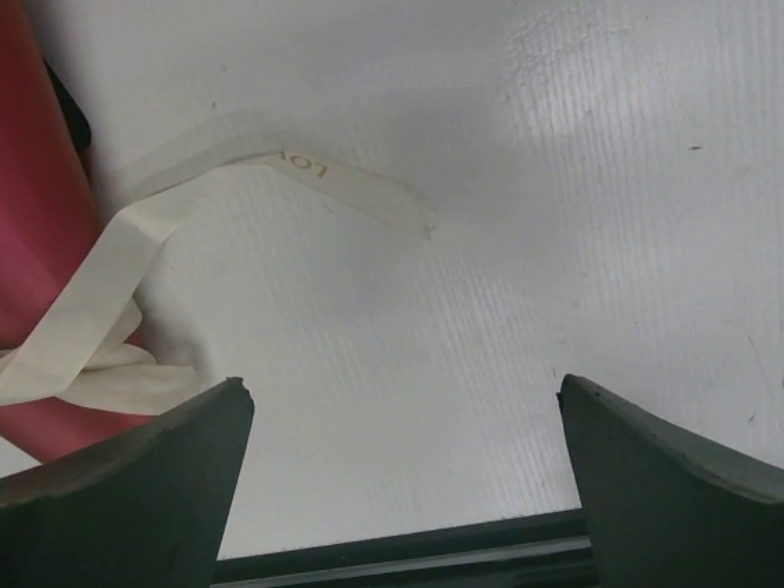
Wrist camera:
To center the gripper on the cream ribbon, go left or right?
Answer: left
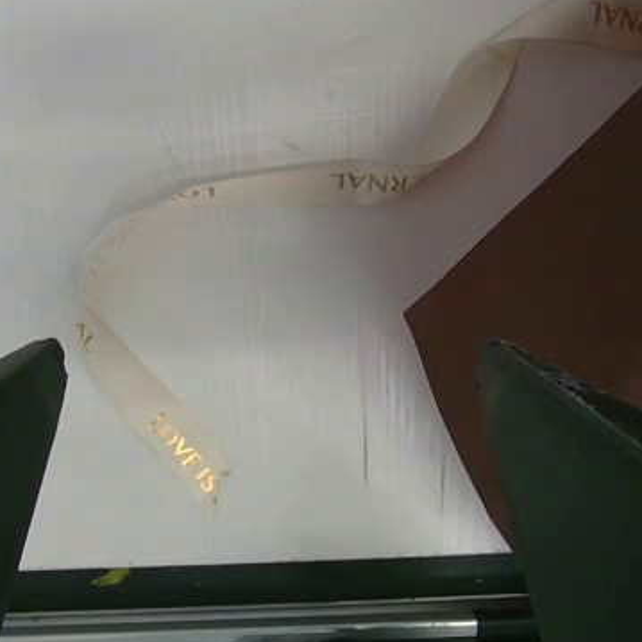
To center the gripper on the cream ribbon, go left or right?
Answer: right
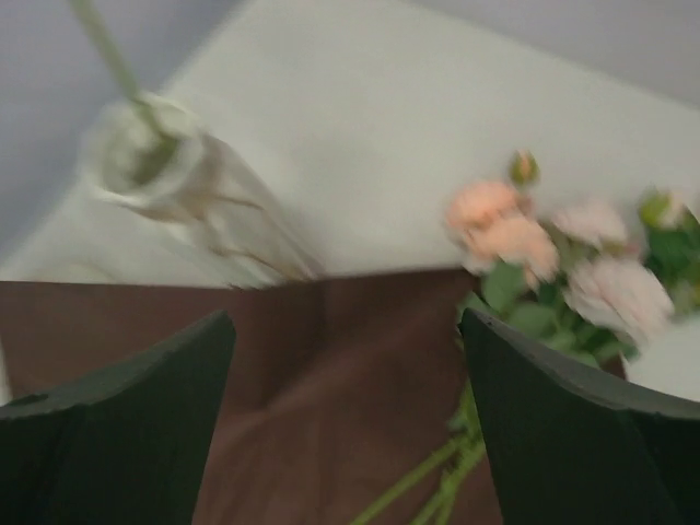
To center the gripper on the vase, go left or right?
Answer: left
